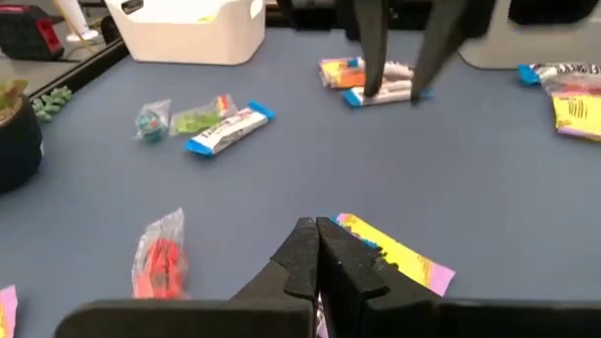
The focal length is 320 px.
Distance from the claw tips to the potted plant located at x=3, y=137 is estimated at 25.6 centimeters.
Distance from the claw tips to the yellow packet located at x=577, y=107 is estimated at 33.9 centimeters.
